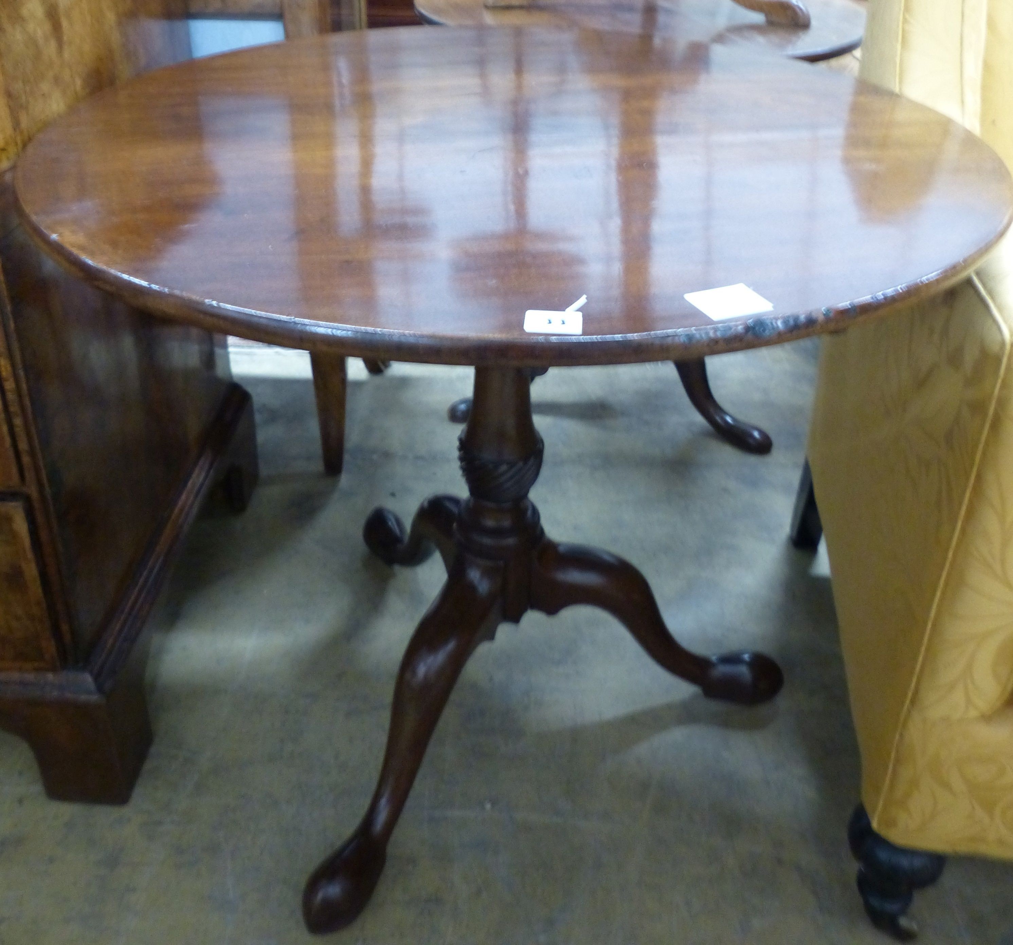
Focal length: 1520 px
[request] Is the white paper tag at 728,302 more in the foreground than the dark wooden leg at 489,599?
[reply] yes
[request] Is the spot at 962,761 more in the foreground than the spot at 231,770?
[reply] yes
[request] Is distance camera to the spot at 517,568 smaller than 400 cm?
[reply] yes
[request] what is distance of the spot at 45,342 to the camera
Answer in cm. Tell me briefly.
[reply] Roughly 151 cm.
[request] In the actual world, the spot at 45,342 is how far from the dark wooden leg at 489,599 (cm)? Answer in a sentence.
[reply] I'd say 55 cm.
